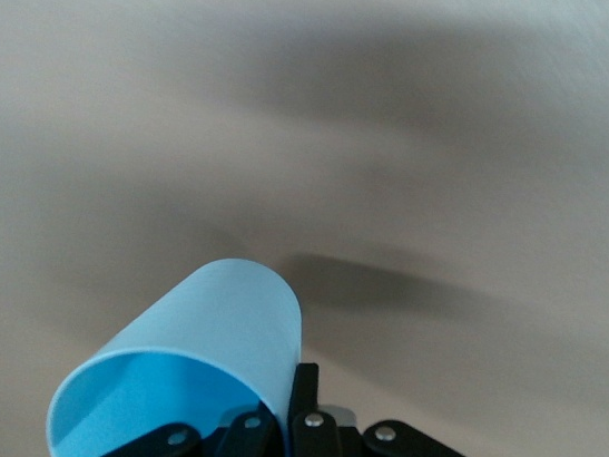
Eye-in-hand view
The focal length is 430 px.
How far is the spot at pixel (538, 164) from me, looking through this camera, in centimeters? The depth is 17 cm.
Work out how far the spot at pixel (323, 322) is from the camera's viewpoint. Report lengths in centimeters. The spot at pixel (323, 322) sits about 24 cm away.
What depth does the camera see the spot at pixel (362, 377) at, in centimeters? Close to 24 cm.
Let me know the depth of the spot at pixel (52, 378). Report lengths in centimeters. The camera is 35 cm from the spot at pixel (52, 378).
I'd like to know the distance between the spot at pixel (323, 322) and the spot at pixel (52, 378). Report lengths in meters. Just about 0.25 m.
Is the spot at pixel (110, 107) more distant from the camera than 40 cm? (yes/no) no
